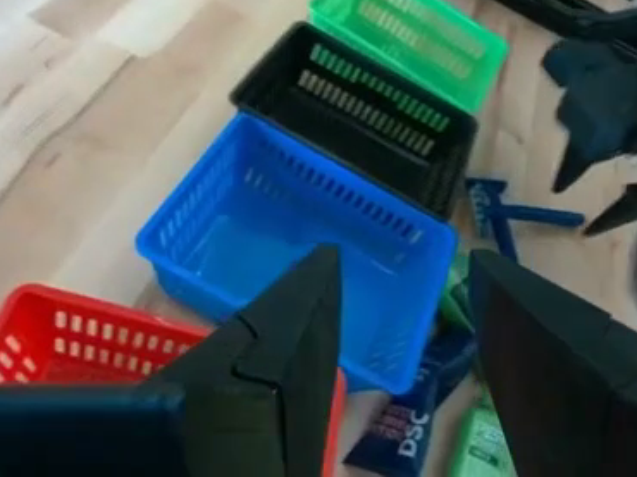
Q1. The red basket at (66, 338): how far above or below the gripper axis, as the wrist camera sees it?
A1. down by 10.4 centimeters

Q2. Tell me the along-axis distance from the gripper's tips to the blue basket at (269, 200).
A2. 23.8 centimeters

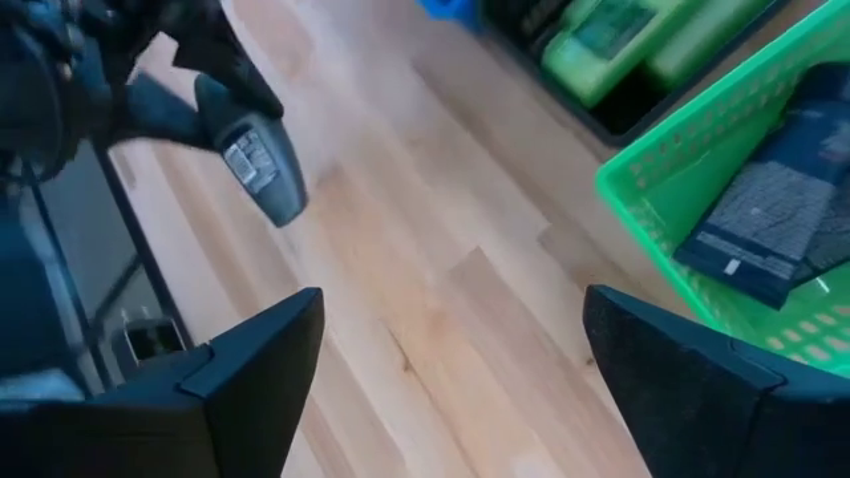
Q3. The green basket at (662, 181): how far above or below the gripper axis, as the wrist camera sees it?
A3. up by 0.5 centimeters

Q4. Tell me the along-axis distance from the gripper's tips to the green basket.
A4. 12.6 centimeters

